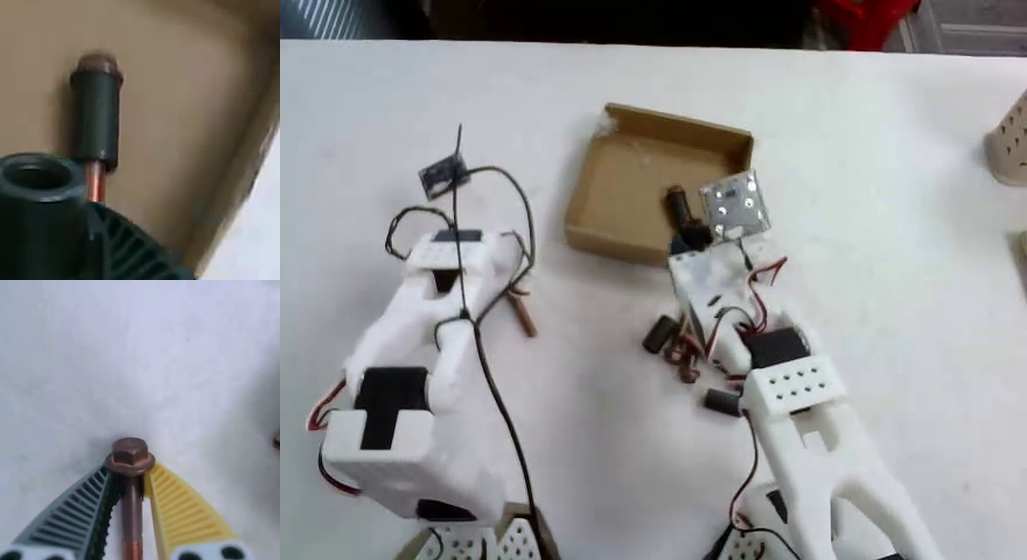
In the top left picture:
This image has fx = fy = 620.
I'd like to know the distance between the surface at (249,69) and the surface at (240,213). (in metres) Taking depth into account, the surface at (249,69) and the surface at (240,213) are 0.058 m apart.
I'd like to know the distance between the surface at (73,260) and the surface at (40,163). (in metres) Taking depth into account, the surface at (73,260) and the surface at (40,163) are 0.020 m apart.
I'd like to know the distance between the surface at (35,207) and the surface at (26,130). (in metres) Taking depth into account, the surface at (35,207) and the surface at (26,130) are 0.125 m apart.
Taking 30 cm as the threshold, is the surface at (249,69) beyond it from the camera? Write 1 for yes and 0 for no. 0
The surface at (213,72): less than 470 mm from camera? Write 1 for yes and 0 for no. 1
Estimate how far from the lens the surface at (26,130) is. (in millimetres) The z-distance from the camera to the surface at (26,130) is 231 mm.
